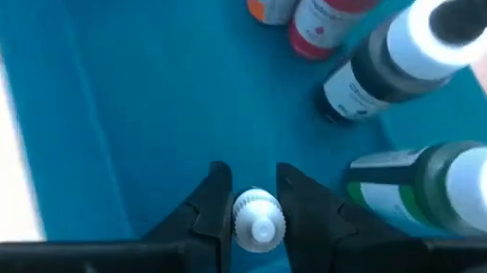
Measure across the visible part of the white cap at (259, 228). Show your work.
Actual size ≈ 1.9 cm
Opposite edges: (254, 188), (263, 251)
Size in pixels = √((263 − 254)² + (251 − 188)²) = 64 px
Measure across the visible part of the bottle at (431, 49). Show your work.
Actual size ≈ 2.7 cm
Opposite edges: (404, 11), (450, 76)
Size in pixels = √((450 − 404)² + (76 − 11)²) = 80 px
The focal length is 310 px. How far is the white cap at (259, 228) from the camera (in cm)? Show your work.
Distance from the camera = focal length × actual size ÷ size in pixels = 310 × 1.9 ÷ 64 = 9.2 cm
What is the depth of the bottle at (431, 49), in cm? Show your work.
Distance from the camera = focal length × actual size ÷ size in pixels = 310 × 2.7 ÷ 80 = 10.5 cm
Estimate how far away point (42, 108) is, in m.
0.142
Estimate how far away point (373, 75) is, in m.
0.122
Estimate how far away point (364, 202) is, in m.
0.163
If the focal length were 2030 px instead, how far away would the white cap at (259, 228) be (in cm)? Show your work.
Distance from the camera = focal length × actual size ÷ size in pixels = 2030 × 1.9 ÷ 64 = 60.3 cm
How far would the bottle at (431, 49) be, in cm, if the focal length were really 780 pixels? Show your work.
Distance from the camera = focal length × actual size ÷ size in pixels = 780 × 2.7 ÷ 80 = 26.3 cm
